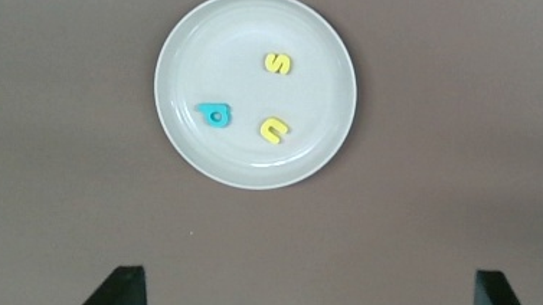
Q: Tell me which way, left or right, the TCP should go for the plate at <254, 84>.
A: left
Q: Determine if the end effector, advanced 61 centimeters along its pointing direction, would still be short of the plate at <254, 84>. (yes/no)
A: No
